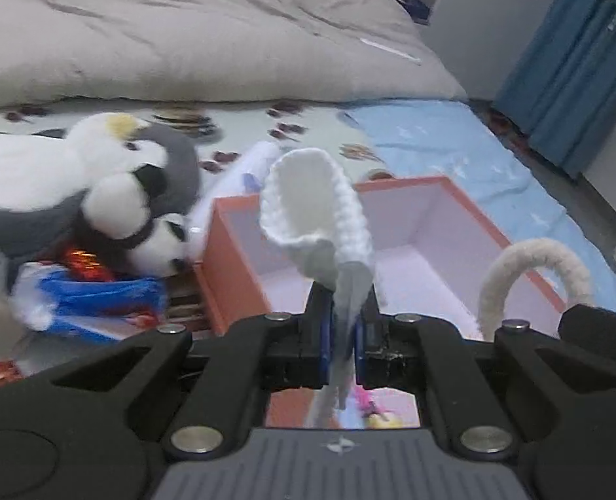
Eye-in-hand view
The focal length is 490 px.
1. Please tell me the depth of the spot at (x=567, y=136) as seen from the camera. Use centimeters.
Close to 217.5 cm.
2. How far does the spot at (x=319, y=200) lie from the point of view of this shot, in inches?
Close to 5.2 in.
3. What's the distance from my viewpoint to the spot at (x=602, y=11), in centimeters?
I'd say 182.8 cm.
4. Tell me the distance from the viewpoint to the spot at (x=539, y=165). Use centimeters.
230.2 cm.
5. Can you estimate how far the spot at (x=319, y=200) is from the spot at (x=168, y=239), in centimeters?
Approximately 32.2 cm.
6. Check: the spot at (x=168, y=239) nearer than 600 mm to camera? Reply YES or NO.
YES
